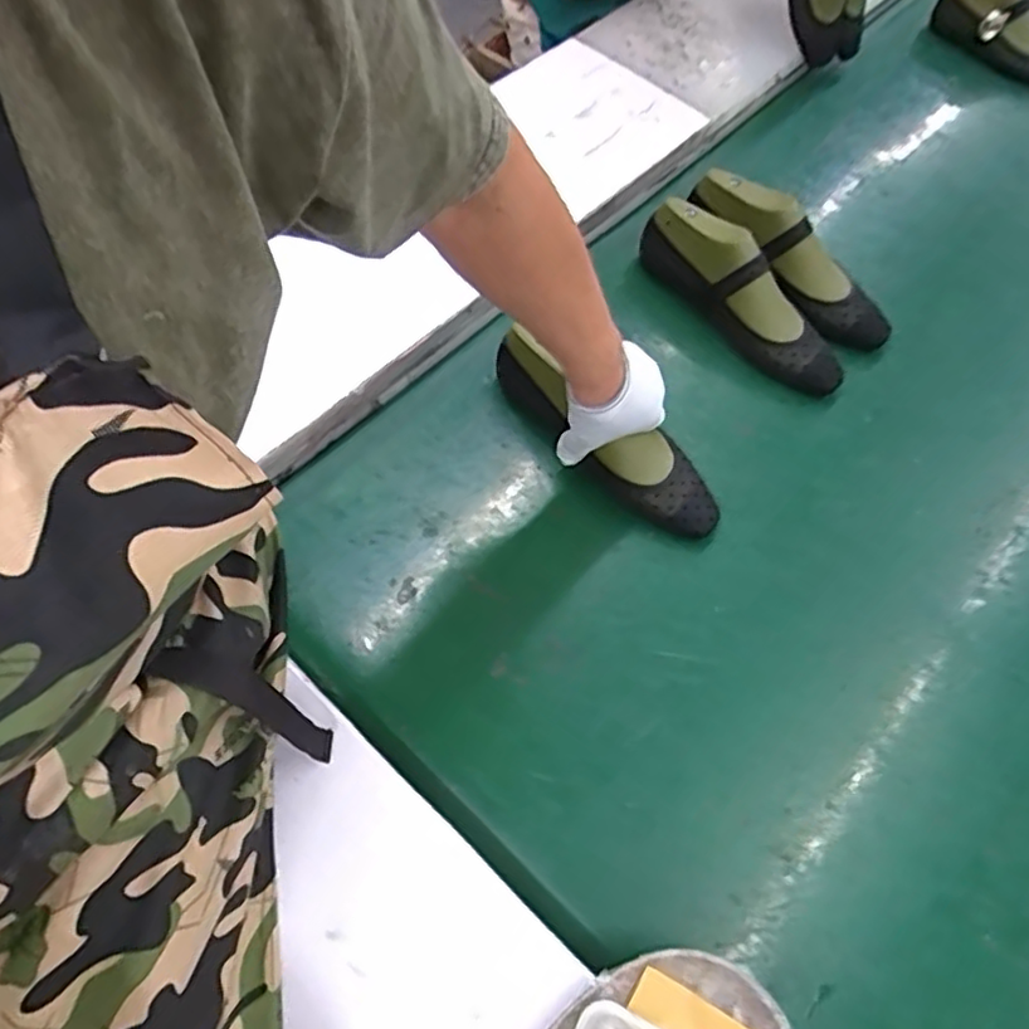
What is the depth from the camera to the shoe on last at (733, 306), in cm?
86.7
